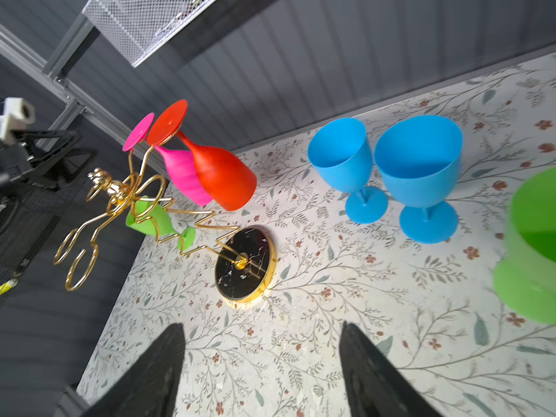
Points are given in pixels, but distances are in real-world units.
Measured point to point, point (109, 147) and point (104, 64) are two hundred eighty-seven millimetres apart.
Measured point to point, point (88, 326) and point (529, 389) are nine hundred eighty-two millimetres apart.
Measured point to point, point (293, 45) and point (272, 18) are sixty-three millimetres apart.
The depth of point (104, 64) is six hundred seven millimetres.
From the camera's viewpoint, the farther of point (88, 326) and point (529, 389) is point (88, 326).
